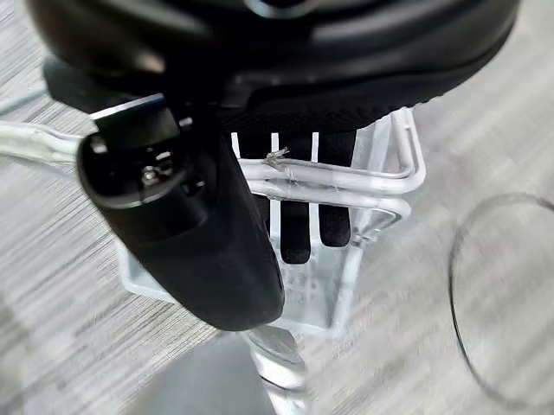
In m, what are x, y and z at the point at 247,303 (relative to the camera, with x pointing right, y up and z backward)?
(-0.008, -0.025, -0.073)

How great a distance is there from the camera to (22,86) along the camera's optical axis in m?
0.59

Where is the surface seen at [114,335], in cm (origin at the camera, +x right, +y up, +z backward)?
(-35.5, -26.4, -57.5)

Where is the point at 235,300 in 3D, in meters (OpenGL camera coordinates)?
(-0.011, -0.023, -0.070)

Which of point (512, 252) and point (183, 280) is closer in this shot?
point (183, 280)

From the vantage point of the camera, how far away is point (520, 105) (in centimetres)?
62.6

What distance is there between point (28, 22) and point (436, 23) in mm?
933

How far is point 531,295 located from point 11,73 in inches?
52.39

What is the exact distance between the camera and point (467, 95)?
62.1 centimetres

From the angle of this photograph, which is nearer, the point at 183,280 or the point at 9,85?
the point at 183,280

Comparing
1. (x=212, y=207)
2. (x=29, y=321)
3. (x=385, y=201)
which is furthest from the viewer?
(x=29, y=321)

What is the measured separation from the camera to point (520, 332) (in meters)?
0.62

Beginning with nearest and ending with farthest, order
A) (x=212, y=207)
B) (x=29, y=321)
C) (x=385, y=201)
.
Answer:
(x=212, y=207), (x=385, y=201), (x=29, y=321)

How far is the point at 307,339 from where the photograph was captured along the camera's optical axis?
59.1 centimetres

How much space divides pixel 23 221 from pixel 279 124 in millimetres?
760

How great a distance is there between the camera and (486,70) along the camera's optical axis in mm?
628

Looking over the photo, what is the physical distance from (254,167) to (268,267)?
50 mm

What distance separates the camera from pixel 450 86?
0.194ft

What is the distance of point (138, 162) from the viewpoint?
0.166ft

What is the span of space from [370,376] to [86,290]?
663 mm

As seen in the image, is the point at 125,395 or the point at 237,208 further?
the point at 125,395

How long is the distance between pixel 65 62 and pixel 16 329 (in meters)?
0.80

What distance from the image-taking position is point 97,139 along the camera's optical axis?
0.164 ft
